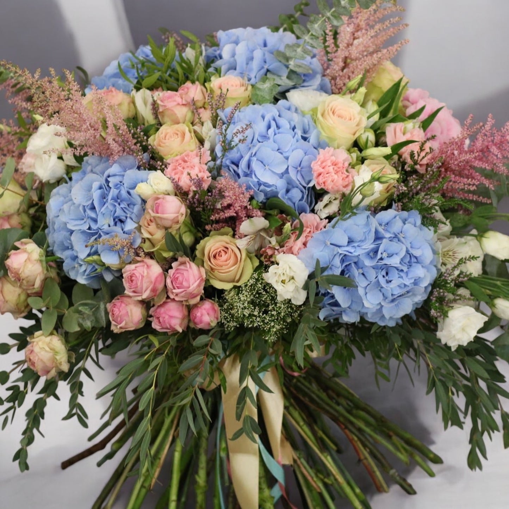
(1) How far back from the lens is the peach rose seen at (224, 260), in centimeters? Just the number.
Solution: 90.8
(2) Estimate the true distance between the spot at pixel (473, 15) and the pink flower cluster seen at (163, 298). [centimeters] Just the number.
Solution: 88.4
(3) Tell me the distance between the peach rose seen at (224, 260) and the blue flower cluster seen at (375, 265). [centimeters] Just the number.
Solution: 17.4
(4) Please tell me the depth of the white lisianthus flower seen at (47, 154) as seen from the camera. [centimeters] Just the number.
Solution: 98.6
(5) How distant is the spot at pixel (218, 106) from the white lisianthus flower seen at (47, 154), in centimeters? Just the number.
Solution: 22.4
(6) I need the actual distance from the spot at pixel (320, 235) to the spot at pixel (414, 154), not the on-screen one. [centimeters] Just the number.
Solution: 15.8
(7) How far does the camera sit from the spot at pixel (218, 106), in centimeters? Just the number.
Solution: 96.3
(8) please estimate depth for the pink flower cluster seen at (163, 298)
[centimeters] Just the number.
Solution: 92.7
